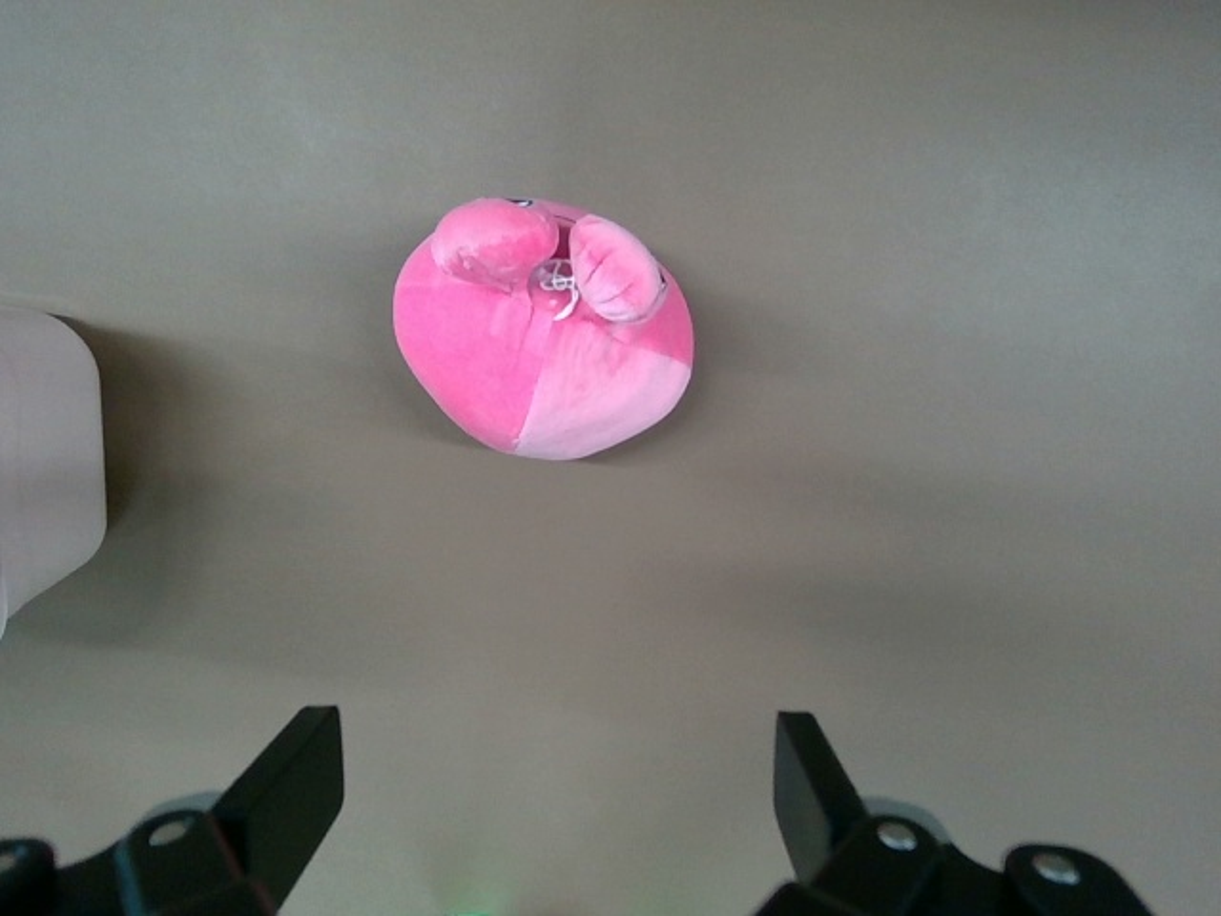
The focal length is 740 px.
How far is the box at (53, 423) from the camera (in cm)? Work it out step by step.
Actual size ≈ 18.1 cm
Edges: (53, 317), (53, 586)
Size in the image = 586 - 317 = 269 px
Distance from the camera = focal length · actual size / size in the image = 740 · 18.1 / 269 = 49.8 cm
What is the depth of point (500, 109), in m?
0.49
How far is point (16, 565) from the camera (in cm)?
44.3
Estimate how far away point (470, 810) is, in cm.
61.5
